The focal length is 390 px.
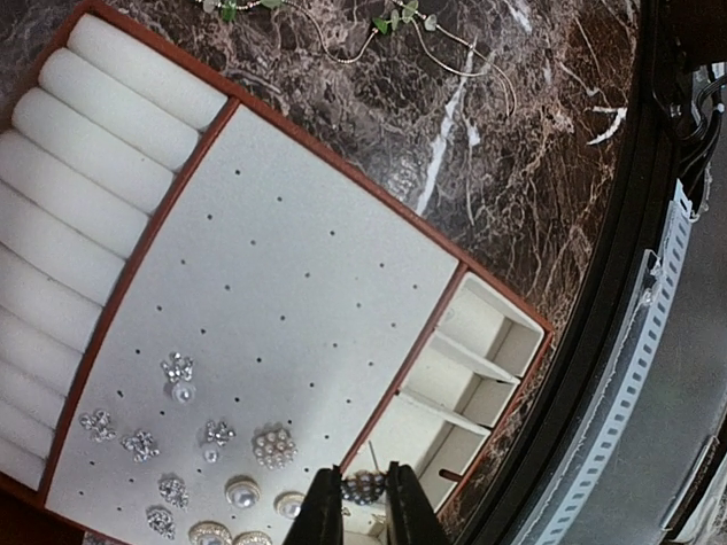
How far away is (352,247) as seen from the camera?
0.118 meters

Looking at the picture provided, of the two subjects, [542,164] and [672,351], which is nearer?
[542,164]

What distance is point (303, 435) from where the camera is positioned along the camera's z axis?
120mm

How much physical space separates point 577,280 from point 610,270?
3.6cm

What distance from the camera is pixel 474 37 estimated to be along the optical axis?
15.0 cm

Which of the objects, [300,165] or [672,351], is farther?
[672,351]

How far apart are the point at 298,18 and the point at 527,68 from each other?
4.41 inches

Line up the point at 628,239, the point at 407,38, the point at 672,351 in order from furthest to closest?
1. the point at 672,351
2. the point at 628,239
3. the point at 407,38

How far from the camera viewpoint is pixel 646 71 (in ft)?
0.658

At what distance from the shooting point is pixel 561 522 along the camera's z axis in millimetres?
228

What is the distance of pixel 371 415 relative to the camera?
0.128 metres

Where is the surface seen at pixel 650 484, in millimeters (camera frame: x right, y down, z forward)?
(304, 223, 296)

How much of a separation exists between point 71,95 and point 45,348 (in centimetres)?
7.2

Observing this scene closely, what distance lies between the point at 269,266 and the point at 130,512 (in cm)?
9.7

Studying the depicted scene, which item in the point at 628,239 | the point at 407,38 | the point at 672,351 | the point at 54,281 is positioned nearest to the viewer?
the point at 54,281

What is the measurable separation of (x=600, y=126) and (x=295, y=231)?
0.619 feet

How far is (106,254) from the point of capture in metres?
0.091

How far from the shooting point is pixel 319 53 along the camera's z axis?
12.7cm

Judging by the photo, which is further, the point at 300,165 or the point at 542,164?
the point at 542,164

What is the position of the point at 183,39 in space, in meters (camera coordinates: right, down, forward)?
(-0.061, -0.079, 0.108)

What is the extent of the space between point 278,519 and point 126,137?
0.133 meters

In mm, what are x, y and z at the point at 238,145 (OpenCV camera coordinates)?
(-34, -35, 101)

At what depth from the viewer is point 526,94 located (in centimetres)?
16.5
